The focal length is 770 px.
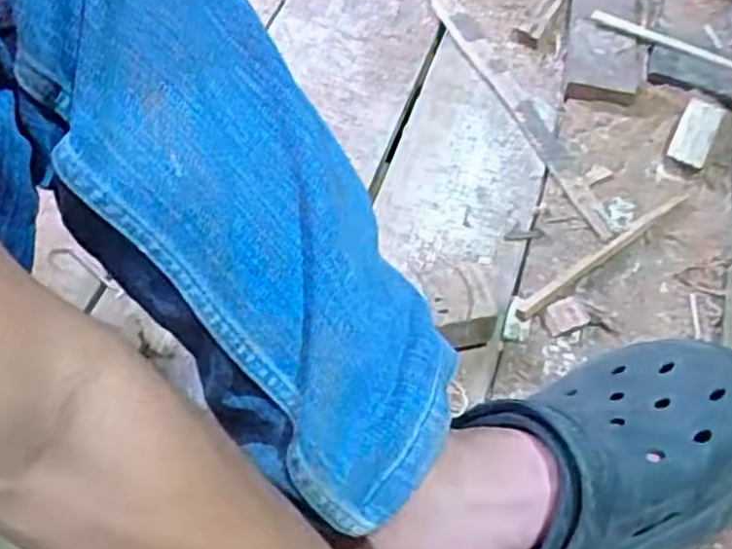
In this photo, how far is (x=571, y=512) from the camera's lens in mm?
376

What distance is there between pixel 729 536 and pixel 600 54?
1.695 ft

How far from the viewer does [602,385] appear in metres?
0.443

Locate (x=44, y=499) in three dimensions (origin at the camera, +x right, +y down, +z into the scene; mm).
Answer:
(-105, 73, 248)

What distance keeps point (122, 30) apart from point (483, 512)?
0.278m

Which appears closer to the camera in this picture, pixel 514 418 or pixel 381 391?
pixel 381 391

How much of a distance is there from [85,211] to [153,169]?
3.5 cm

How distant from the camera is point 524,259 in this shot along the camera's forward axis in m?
0.711

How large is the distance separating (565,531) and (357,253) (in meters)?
0.167

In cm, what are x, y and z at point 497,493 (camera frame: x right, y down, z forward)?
(6.4, 10.7, 38.3)

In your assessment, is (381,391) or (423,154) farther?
(423,154)

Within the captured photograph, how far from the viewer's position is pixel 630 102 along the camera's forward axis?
2.710ft

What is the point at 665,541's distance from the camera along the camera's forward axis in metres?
0.415

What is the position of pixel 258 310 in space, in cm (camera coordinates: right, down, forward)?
(-4.9, 1.6, 34.5)

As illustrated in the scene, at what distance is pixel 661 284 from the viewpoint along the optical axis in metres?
0.720

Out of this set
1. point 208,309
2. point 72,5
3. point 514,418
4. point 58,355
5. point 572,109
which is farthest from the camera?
point 572,109

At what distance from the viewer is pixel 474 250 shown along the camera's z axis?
2.324 feet

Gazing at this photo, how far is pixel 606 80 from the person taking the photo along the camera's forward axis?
2.717 feet

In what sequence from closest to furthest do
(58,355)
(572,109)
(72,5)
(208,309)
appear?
(58,355)
(72,5)
(208,309)
(572,109)

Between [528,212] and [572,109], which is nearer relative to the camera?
[528,212]

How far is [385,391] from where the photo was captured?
1.222 feet

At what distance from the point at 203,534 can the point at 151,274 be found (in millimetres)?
117

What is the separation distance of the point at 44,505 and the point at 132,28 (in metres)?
0.185
